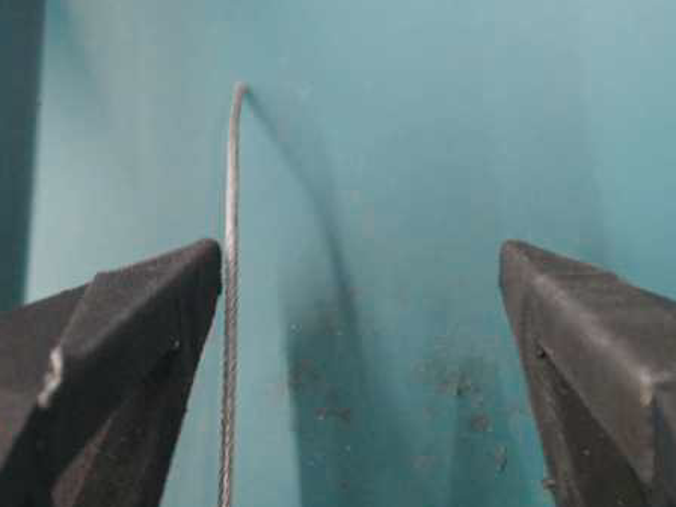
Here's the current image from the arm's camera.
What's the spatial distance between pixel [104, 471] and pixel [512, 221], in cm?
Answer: Approx. 10 cm.
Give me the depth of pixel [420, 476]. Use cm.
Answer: Approx. 18 cm.
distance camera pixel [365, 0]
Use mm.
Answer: Approx. 208 mm.
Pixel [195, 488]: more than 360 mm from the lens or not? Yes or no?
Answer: No.
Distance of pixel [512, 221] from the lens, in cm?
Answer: Approx. 19 cm.
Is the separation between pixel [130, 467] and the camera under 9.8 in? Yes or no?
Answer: Yes.
